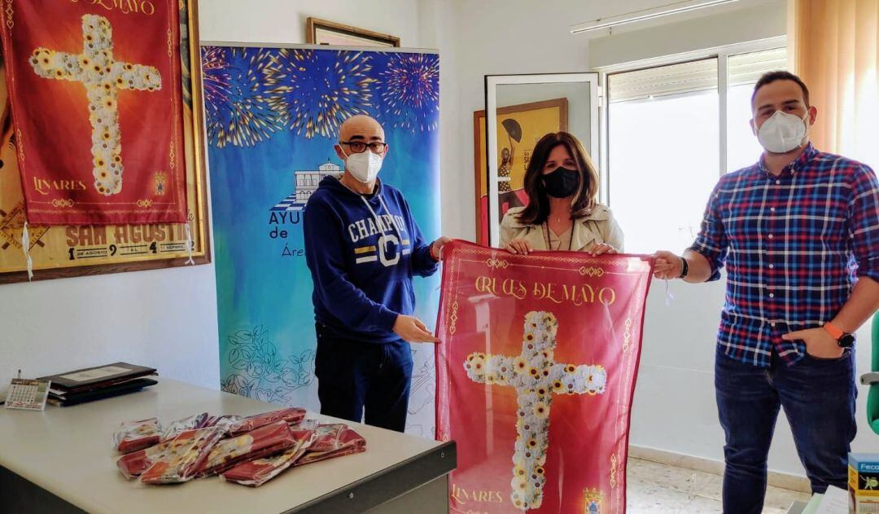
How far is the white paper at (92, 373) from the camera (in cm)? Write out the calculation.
Edge pixels: (66, 379), (126, 368)
Real size ≈ 18.8 cm
Size in pixels = √((126 − 66)² + (379 − 368)²) = 61 px
Focal length ≈ 650 px
Depth = focal length × real size ÷ size in pixels = 650 × 18.8 ÷ 61 = 200.3 cm
